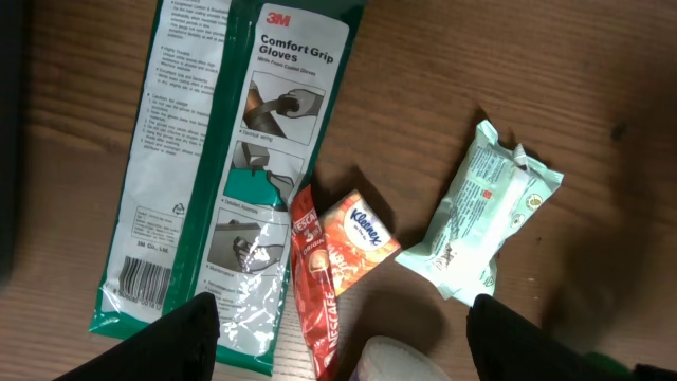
Operator: I'd like the distance from the camera to the wipes pouch located at (481,216). Report lengths in centimeters. Number only.
Robot: 24.4
Operator: Compute the depth of pixel (499,34) in camera coordinates. Report lengths in centimeters. Number only.
Robot: 26.7
Operator: Find the depth of the tissue packet located at (354,238). Report lengths in centimeters. Number only.
Robot: 24.2
Operator: Is pixel (548,262) farther from the camera than pixel (38,260), or is it the other way around?
Robot: pixel (548,262)
Operator: Say the depth of pixel (454,159). Report lengths in centimeters. Number only.
Robot: 27.5
